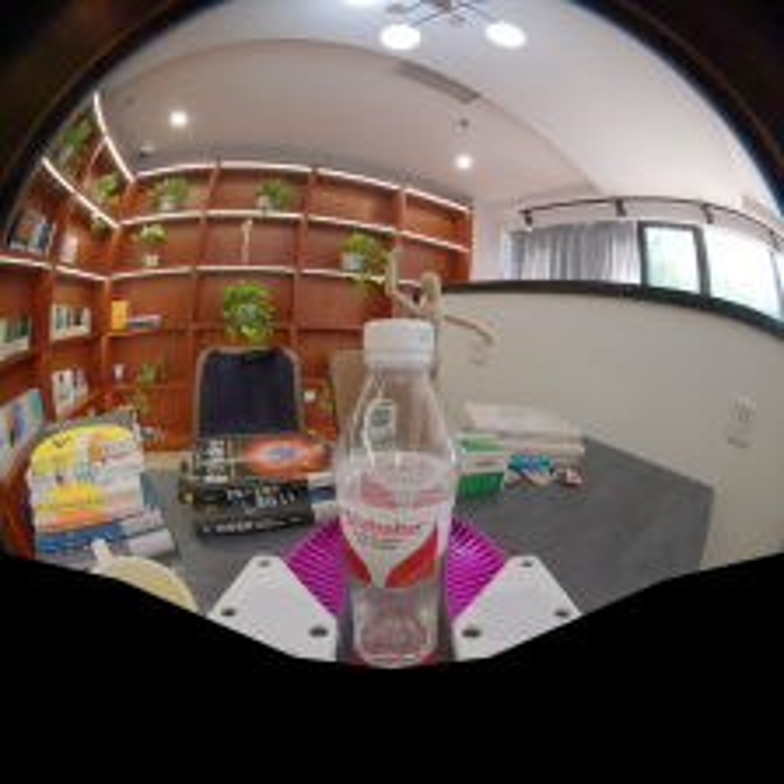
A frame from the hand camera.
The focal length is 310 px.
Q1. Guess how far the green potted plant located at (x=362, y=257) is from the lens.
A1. 215.6 centimeters.

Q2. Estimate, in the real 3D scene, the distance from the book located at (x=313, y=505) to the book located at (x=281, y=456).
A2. 10.5 centimeters.

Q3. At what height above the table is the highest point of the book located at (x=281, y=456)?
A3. 5.1 centimeters.

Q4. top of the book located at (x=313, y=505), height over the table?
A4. 2.9 centimeters.

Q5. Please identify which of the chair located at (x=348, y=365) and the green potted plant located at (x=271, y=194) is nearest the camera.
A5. The chair.

